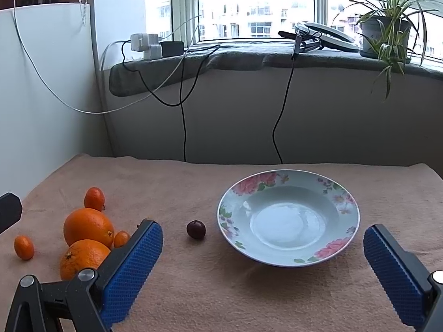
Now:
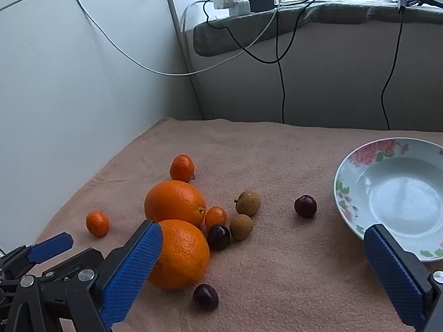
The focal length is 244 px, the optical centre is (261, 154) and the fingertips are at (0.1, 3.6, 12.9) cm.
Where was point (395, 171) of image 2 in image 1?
[276, 198]
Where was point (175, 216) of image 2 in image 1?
[89, 237]
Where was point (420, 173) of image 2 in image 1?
[300, 198]
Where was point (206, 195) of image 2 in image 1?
[114, 223]
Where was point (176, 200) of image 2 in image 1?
[90, 224]
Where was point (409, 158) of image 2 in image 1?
[289, 186]
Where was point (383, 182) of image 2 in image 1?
[264, 207]
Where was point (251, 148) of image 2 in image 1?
[151, 184]
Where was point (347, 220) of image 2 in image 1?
[227, 238]
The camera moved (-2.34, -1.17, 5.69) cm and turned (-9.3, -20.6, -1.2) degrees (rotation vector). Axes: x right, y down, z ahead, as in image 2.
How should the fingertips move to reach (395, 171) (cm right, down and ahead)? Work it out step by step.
Same point in image 1: (276, 198)
Lens distortion: too large to triangulate
Estimated depth ~ 27.0 cm
Right of the camera ~ 16.7 cm
Down from the camera ~ 2.1 cm
From the fingertips = (right, down, depth) - fingertips = (16.7, 2.1, 27.0) - (0.1, 3.6, 12.9) = (16.6, -1.5, 14.1) cm
Between the fingers? no
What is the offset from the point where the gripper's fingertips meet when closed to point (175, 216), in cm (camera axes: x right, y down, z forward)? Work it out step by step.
Same point in image 1: (89, 237)
Lens distortion: too large to triangulate
Estimated depth ~ 24.6 cm
Right of the camera ~ -9.3 cm
Down from the camera ~ 6.7 cm
From the fingertips = (right, down, depth) - fingertips = (-9.3, 6.7, 24.6) - (0.1, 3.6, 12.9) = (-9.4, 3.1, 11.7) cm
Between the fingers? no
